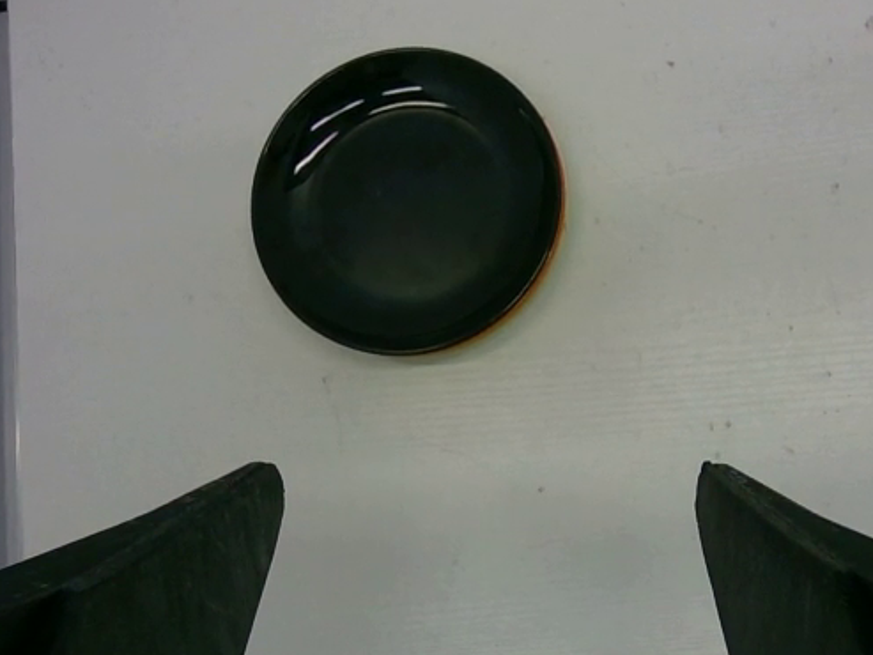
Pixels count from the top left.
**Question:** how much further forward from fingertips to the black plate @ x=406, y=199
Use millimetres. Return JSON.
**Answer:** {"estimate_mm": 208}

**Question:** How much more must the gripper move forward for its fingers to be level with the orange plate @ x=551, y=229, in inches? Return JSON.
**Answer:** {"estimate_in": 7}

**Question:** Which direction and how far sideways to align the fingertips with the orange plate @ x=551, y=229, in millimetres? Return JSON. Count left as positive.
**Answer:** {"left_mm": -24}

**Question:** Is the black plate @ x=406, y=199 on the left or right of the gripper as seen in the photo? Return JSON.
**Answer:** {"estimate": "left"}

